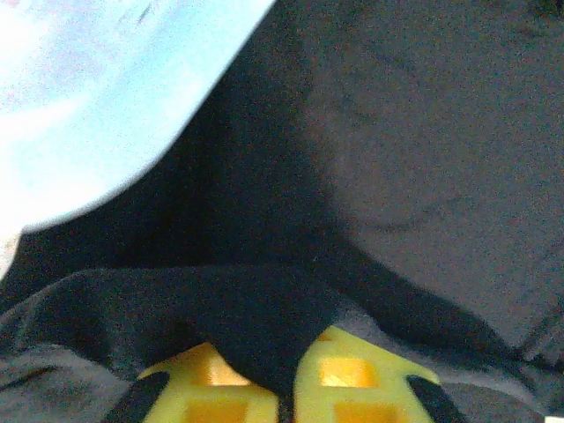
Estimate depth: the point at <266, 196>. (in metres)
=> 0.194 metres
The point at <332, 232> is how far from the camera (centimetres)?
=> 22.5 centimetres
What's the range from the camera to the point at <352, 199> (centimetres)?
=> 22.7 centimetres
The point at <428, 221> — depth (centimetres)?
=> 27.2 centimetres
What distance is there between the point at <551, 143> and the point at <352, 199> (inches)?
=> 9.9 inches
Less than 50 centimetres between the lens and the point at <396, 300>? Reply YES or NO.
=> YES
